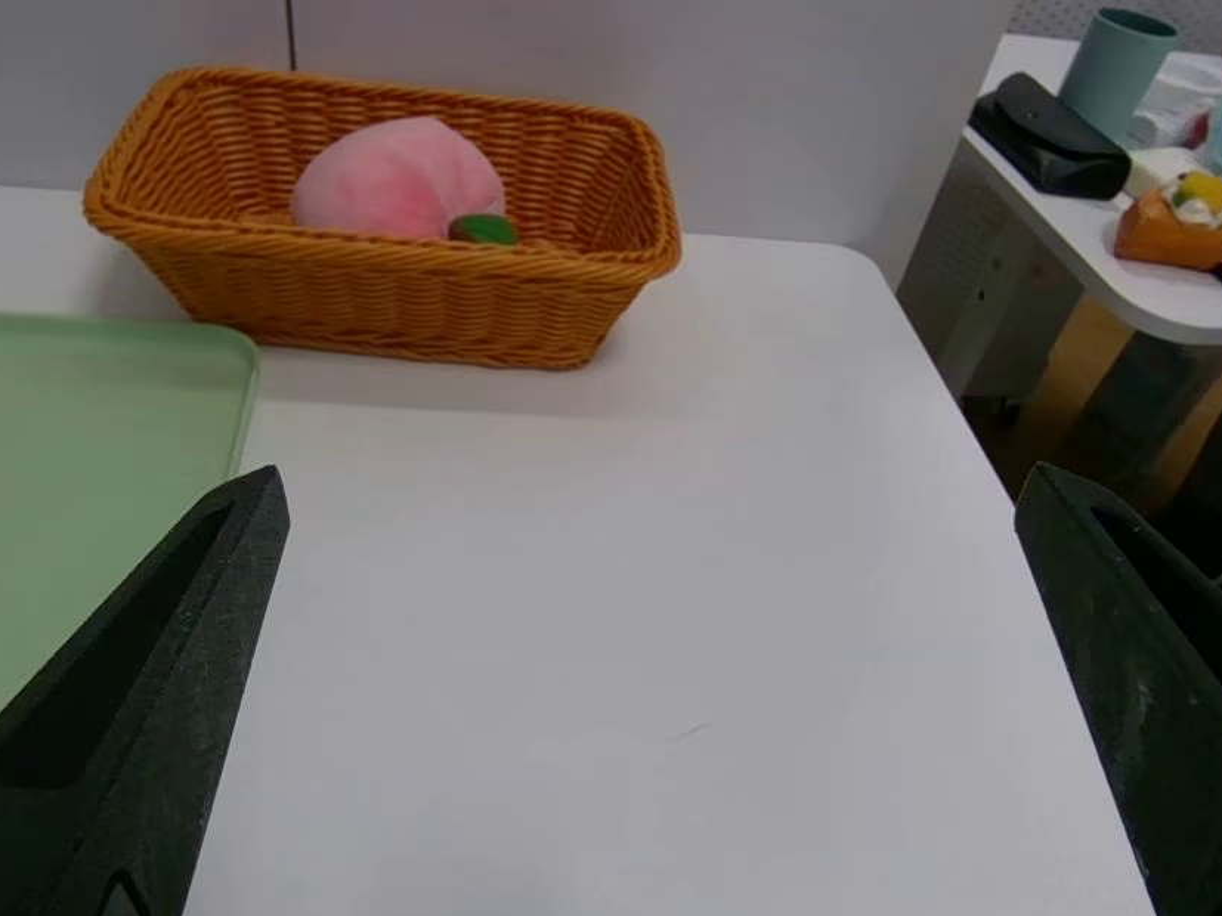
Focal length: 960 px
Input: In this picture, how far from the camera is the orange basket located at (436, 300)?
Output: Looks like 489mm.
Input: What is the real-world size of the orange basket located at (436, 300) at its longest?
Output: close to 289mm
